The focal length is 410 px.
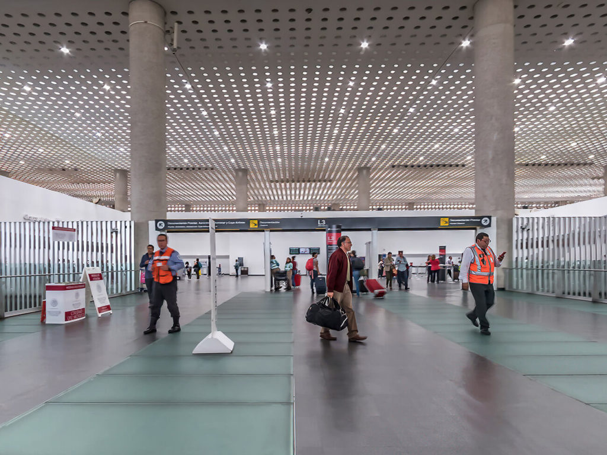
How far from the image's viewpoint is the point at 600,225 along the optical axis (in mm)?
12383

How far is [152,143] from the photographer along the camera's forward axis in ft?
48.4

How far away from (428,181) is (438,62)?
27.5 meters

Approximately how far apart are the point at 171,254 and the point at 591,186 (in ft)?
180

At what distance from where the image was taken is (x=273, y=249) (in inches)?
1315

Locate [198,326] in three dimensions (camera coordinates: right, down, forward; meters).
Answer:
(-2.03, 1.91, 7.91)

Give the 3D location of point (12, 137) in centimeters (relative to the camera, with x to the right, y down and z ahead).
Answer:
(-1975, -610, 2784)

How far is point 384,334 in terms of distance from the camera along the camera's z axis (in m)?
7.05

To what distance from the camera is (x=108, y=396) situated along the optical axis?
3893 mm

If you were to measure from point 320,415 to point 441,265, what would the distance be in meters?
21.9

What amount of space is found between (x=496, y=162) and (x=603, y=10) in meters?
7.32

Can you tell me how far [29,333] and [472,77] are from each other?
20.9 metres

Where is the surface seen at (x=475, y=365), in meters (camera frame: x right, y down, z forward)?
(2.06, 1.66, 4.91)

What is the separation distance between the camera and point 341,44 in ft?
56.9

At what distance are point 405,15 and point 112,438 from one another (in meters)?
16.7

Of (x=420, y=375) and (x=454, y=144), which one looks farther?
(x=454, y=144)

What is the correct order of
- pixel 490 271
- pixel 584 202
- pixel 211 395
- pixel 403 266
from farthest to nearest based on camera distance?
pixel 584 202, pixel 403 266, pixel 490 271, pixel 211 395

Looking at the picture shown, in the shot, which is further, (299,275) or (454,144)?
(454,144)

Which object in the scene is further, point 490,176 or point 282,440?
point 490,176

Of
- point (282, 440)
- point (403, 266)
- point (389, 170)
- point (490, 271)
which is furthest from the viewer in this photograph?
point (389, 170)

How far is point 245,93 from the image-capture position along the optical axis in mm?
21750

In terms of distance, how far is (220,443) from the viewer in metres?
2.88

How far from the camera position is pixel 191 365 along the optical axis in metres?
4.98
